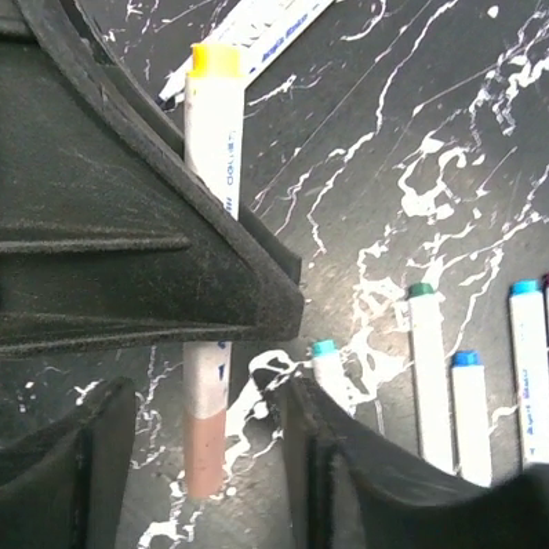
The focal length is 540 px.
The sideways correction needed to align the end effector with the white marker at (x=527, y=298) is 14 cm to the right.
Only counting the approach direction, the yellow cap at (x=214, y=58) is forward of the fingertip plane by 4 cm.
